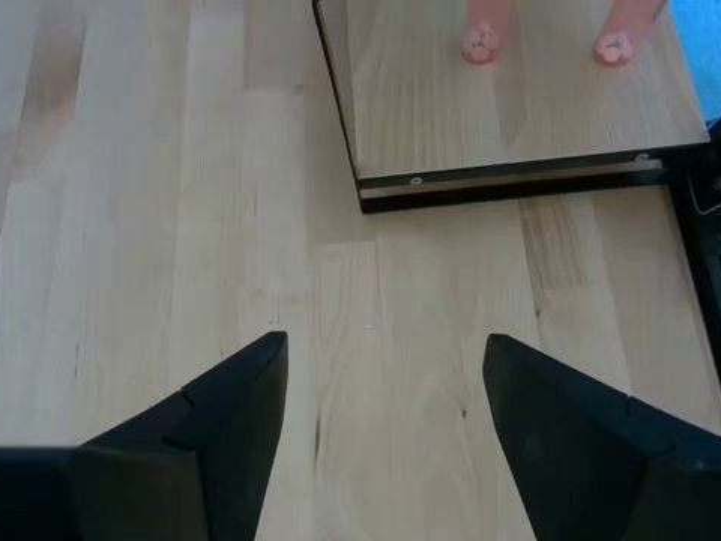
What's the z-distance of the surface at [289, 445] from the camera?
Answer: roughly 11.4 inches
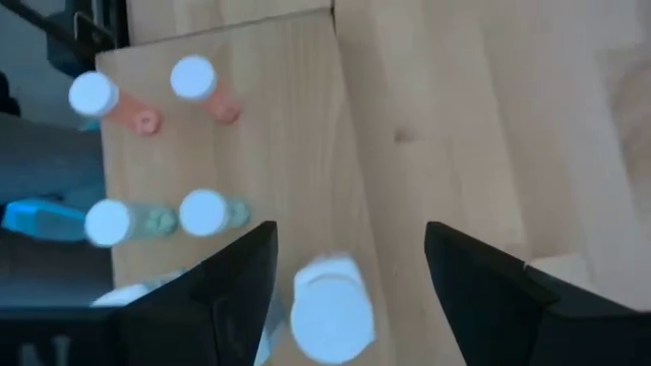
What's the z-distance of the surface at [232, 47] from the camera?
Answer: roughly 10.4 inches
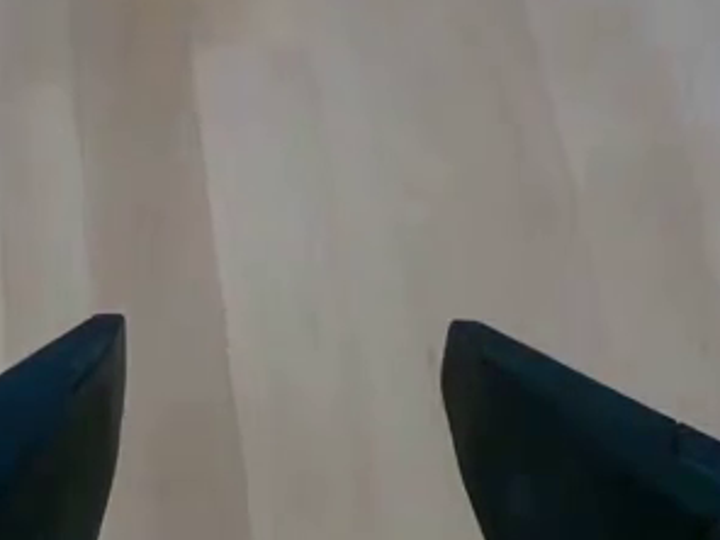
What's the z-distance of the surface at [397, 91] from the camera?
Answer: roughly 12.6 inches
